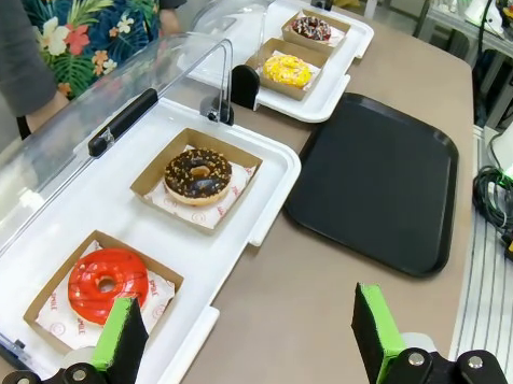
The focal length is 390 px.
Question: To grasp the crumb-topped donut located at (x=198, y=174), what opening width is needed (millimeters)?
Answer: 91

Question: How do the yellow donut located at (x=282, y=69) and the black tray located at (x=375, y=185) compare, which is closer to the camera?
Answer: black tray

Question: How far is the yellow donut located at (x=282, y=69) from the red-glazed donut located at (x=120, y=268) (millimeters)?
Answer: 485

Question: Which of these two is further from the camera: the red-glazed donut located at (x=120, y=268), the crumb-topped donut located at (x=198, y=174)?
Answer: crumb-topped donut

